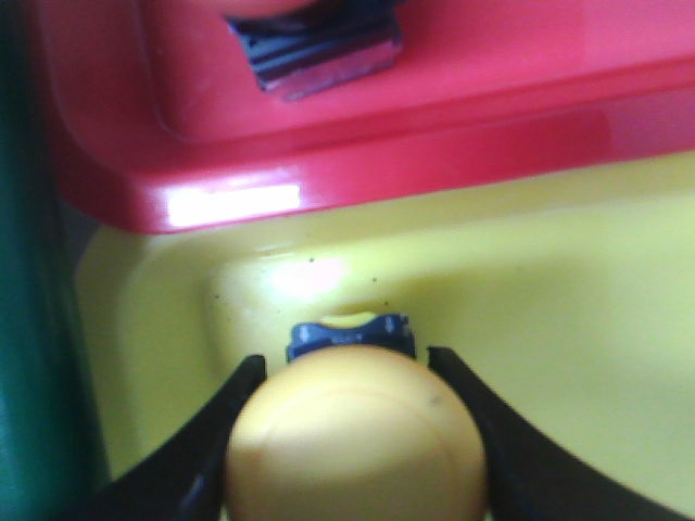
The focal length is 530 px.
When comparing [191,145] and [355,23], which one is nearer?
[355,23]

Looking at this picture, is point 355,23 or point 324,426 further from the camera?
point 355,23

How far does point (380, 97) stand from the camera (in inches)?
5.90

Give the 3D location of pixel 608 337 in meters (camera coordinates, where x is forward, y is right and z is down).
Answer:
(0.153, 0.075, 0.025)

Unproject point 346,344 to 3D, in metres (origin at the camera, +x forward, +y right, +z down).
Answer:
(0.105, 0.001, 0.019)

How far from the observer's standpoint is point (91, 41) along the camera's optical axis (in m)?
0.136

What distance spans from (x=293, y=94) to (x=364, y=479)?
0.331 ft

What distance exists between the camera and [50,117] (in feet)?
0.395

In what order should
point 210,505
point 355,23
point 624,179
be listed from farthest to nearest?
point 624,179 > point 355,23 > point 210,505

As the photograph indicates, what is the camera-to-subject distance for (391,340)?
108 mm

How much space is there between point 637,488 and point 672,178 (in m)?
0.089

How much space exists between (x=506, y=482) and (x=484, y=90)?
0.358 feet

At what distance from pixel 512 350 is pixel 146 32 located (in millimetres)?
140

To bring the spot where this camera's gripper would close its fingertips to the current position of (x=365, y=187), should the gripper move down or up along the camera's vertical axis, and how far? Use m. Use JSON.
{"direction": "up", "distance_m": 0.046}

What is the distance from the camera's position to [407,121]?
0.449 feet

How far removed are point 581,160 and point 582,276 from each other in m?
0.045

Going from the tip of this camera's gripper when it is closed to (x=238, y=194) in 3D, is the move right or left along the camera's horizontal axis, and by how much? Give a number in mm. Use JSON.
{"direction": "left", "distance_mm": 28}

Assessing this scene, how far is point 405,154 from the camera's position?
0.124 meters

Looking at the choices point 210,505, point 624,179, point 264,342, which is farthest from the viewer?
point 264,342

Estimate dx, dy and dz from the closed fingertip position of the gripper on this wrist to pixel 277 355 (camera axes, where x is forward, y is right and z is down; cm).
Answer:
(4.6, -2.3, 0.1)

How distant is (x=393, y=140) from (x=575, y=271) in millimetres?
69

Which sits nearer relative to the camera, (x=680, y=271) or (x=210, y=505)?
(x=210, y=505)

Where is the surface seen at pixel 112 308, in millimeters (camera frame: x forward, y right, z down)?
(139, -60, 16)

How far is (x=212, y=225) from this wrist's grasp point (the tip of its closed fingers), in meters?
0.053

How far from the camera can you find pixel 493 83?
148 mm

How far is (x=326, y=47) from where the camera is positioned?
11.7cm

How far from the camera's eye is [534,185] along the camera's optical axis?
137 mm
